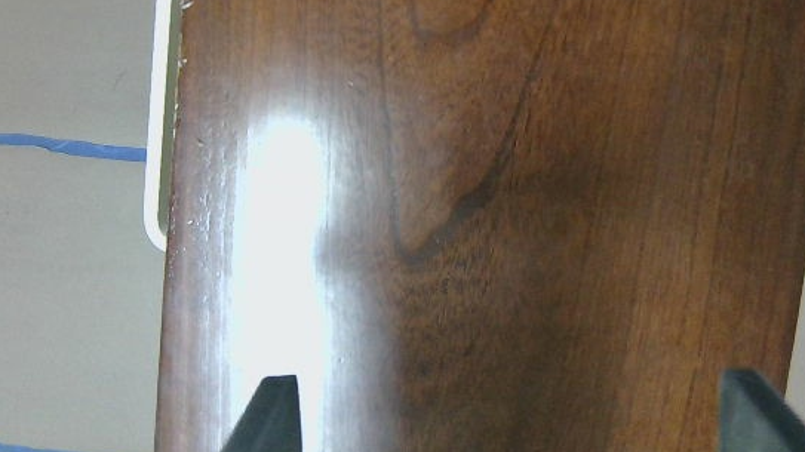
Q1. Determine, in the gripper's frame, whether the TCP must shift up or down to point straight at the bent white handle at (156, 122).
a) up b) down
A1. a

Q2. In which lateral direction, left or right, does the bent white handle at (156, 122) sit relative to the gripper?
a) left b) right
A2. a

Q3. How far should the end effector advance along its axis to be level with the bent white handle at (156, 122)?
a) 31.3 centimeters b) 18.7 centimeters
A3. a

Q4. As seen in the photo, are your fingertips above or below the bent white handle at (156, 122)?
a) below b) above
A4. a

